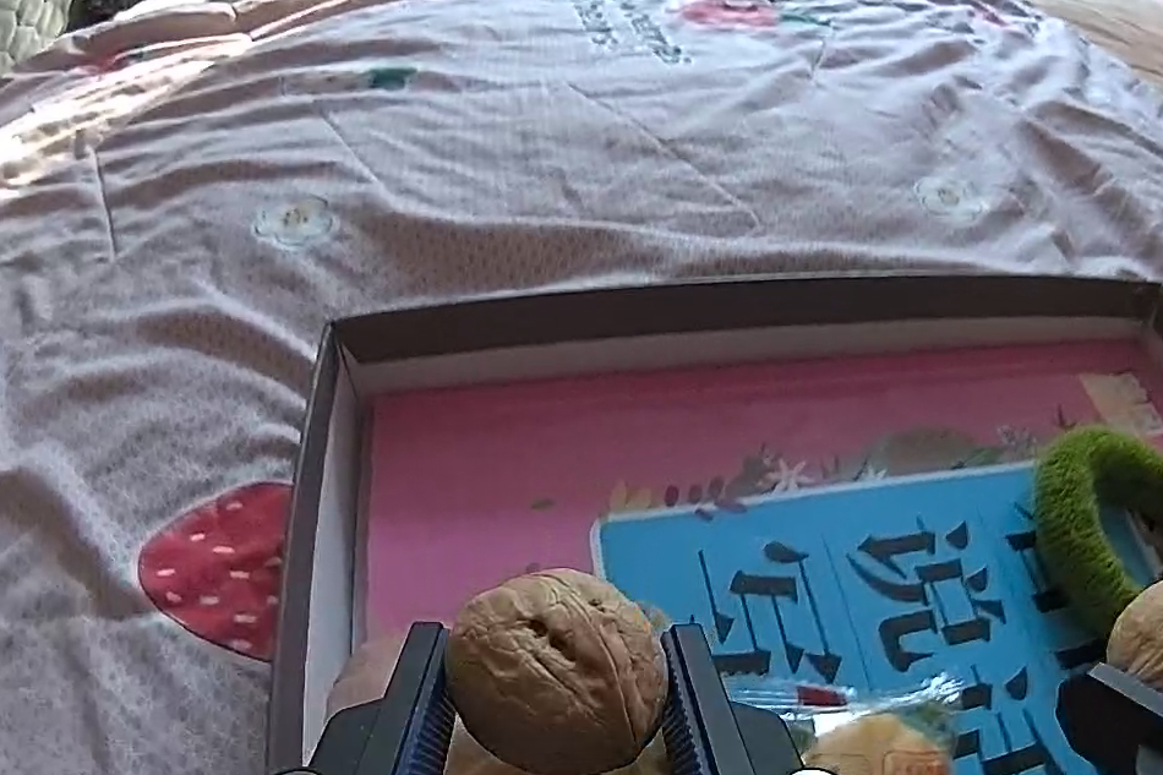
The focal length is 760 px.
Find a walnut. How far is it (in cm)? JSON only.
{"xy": [555, 671], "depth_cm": 10.1}
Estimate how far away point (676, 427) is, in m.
0.216
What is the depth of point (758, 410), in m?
0.219
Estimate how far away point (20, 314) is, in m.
0.256
